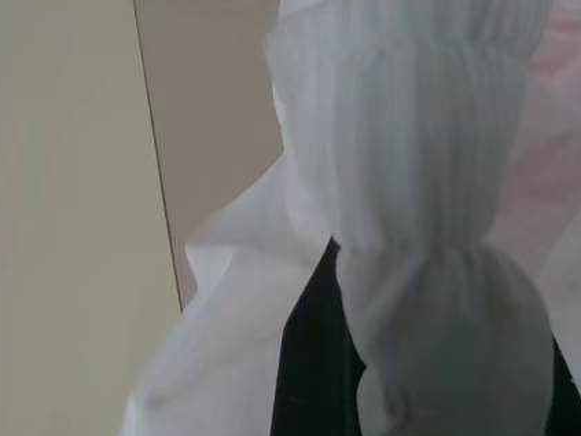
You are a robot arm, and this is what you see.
**How far away from the viewer does the gathered waistband at (431, 132) sit?
[1] 1.6in
[2] 0.9in
[3] 0.5in
[4] 2.9in**
4

**Distance from the spot at (374, 282) to the spot at (508, 15)?
[1] 1.2in
[2] 0.8in
[3] 1.7in**
3

**I'd like to know the distance between the spot at (493, 28) and the gathered waistband at (431, 132).
[1] 0.7in
[2] 1.4in**
1

**Compute the norm of the vector from the spot at (381, 202) to the spot at (434, 271). Give it in inches.**
0.5in

**Kindly provide the distance between the spot at (403, 288) and the spot at (364, 184). Give it in inches.**
0.6in

**If I'm looking through this camera, how far away is the spot at (508, 15)?
[1] 0.9in
[2] 2.9in
[3] 5.3in
[4] 1.6in**
2

**i need the depth for the spot at (381, 202)
[1] 1.4in
[2] 6.2in
[3] 12.7in
[4] 3.0in**
4

